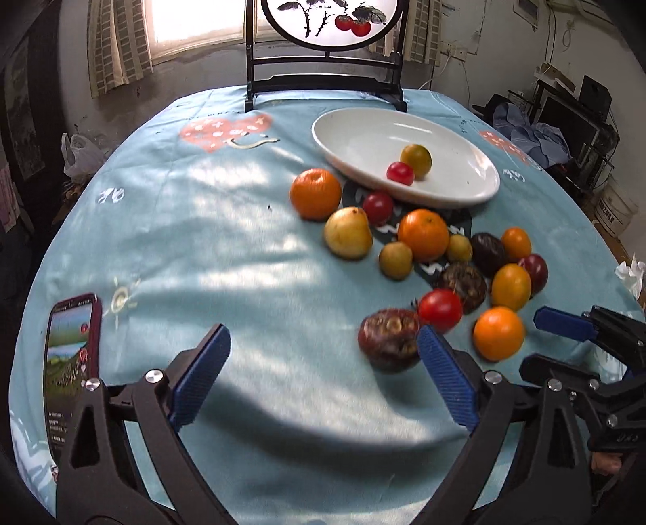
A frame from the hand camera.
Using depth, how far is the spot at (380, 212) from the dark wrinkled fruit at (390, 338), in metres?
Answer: 0.119m
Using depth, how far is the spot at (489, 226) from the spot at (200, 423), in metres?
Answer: 0.316m
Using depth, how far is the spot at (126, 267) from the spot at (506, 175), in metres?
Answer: 0.511m
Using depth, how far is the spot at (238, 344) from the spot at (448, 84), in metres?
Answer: 1.492m
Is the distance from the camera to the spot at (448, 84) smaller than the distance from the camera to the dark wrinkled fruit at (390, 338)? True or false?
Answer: False
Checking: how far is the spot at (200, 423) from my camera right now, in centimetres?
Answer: 10.8cm
